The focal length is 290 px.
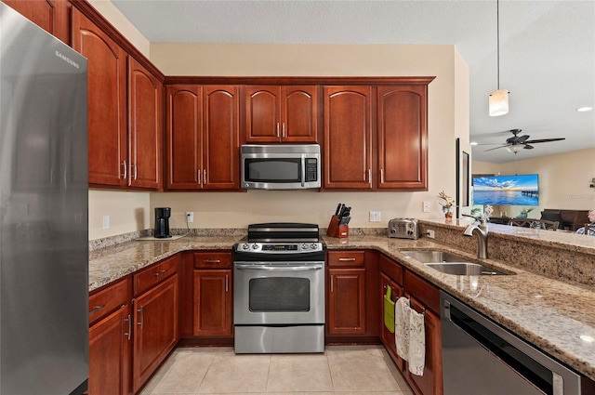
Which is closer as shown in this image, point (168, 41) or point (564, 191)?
point (168, 41)

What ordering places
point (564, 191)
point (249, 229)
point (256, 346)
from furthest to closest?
point (564, 191) > point (249, 229) > point (256, 346)

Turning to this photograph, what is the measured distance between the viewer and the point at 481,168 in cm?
1044

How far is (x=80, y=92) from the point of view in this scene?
101 cm

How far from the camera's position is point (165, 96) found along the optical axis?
8.91 feet

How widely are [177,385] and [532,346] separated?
209 centimetres

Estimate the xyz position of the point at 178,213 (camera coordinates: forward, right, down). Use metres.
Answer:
(3.01, -1.22, 0.16)

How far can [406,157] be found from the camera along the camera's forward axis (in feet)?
9.05

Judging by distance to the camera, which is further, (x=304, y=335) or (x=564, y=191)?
(x=564, y=191)

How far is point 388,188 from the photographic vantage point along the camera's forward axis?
9.08 feet

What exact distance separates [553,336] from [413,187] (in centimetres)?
202

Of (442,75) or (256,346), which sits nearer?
(256,346)

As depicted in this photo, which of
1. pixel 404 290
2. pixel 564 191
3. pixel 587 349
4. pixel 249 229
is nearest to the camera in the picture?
pixel 587 349

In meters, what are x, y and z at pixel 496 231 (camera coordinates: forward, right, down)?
(1.87, 1.26, 0.22)

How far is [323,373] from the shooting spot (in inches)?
84.4

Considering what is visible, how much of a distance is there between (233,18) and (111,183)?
1793 millimetres

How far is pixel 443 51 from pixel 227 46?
224 centimetres

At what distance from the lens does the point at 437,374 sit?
1.49 metres

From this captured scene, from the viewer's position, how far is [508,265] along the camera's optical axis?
1.71 metres

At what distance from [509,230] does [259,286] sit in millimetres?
1818

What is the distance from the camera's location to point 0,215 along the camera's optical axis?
2.45 feet

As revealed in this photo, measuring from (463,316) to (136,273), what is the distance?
1731 millimetres

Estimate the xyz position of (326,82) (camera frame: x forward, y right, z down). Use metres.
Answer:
(2.74, 0.27, -1.07)
